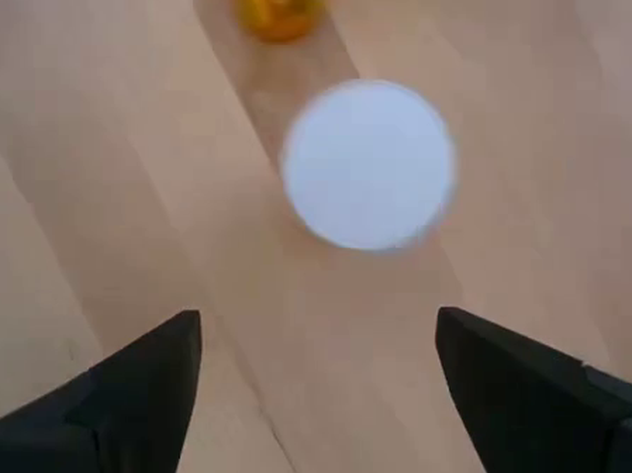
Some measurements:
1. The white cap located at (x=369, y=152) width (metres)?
About 0.049 m.
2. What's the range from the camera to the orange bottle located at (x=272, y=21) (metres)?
About 0.176 m.
